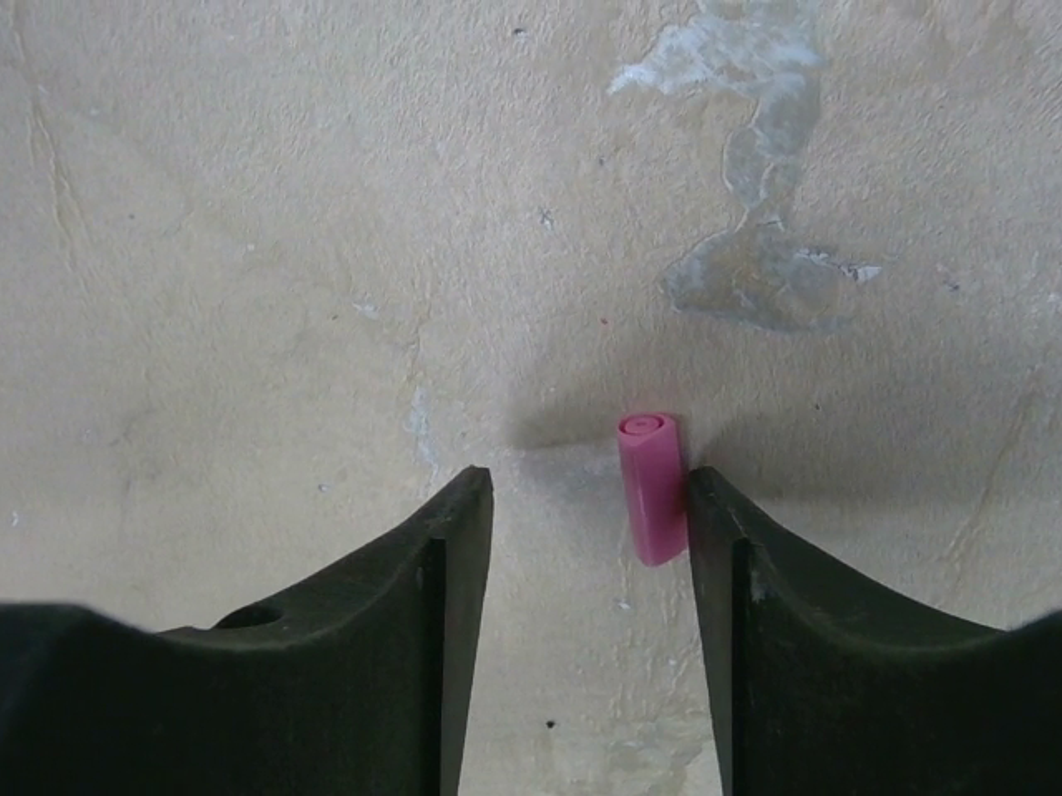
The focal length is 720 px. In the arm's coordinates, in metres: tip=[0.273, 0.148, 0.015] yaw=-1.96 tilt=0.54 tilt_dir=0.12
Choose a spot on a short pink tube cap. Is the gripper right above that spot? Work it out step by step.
Short pink tube cap: at (652, 490)
Going straight down, the gripper lands at: (599, 467)
Offset right in the picture ≈ 0.013 m
Offset up in the picture ≈ 0.000 m
Picture right, in the arm's axes = (cos(yaw), sin(yaw)) = (cos(-1.96), sin(-1.96)) = (-0.379, -0.925)
Picture up, in the arm's axes = (-sin(yaw), cos(yaw)) = (0.925, -0.379)
Move = offset right * picture right + offset up * picture up = 0.013 * (-0.379, -0.925) + 0.000 * (0.925, -0.379) = (-0.005, -0.012) m
New position = tip + move = (0.273, 0.148) + (-0.005, -0.012) = (0.268, 0.136) m
Length of the move = sqrt((-0.005)^2 + (-0.012)^2) = 0.013 m
Lined up (within 0.02 m)? 0.013 < 0.02, so yes
